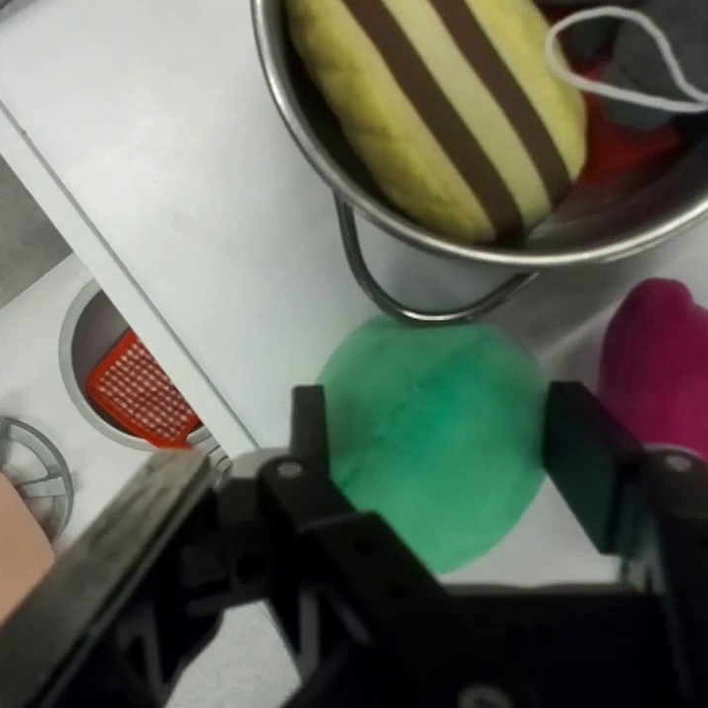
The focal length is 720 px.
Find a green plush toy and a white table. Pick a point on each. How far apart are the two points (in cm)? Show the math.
Green plush toy: at (433, 471), depth ≈ 15.7 cm
White table: at (158, 177), depth ≈ 21.5 cm
Gap across the image ≈ 10.6 cm
Depth gap = 21.5 − 15.7 = 5.8 cm
Total distance = √(gap across the image² + depth gap²) = √(10.6² + 5.8²) = 12.1 cm
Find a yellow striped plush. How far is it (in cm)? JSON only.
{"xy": [444, 129], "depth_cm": 15.8}
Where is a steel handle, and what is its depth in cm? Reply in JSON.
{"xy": [436, 317], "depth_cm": 17.9}
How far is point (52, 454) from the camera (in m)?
0.624
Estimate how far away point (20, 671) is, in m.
0.081
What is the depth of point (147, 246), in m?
0.219
